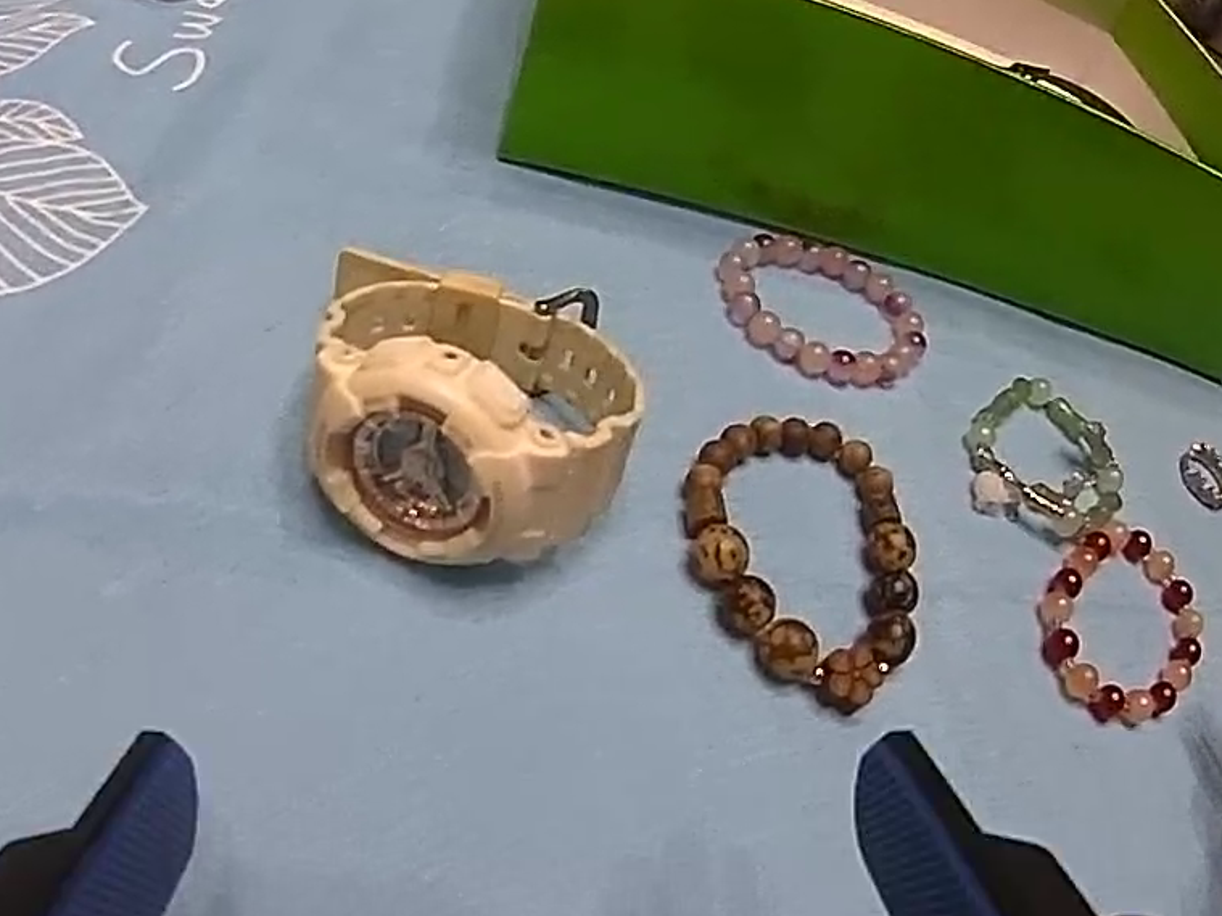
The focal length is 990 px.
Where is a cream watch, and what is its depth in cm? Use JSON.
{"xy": [427, 440], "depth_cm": 16.5}
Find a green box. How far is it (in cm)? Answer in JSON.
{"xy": [776, 26], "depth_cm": 22.2}
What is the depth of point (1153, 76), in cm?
34.8
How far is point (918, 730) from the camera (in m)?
0.188
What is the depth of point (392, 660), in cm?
17.4
